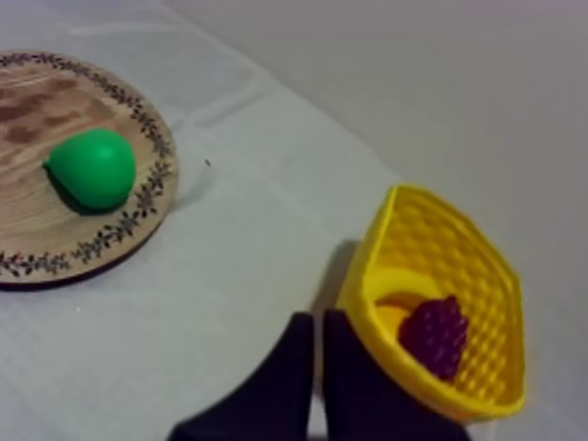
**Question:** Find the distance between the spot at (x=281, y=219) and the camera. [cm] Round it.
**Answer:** About 47 cm from the camera.

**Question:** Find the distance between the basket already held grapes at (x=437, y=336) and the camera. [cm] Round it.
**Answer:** About 40 cm from the camera.

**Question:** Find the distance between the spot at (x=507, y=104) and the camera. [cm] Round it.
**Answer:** About 56 cm from the camera.

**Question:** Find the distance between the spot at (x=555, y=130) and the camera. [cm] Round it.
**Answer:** About 54 cm from the camera.

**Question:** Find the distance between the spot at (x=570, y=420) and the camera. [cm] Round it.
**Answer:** About 48 cm from the camera.

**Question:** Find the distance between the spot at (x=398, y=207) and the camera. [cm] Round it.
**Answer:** About 43 cm from the camera.

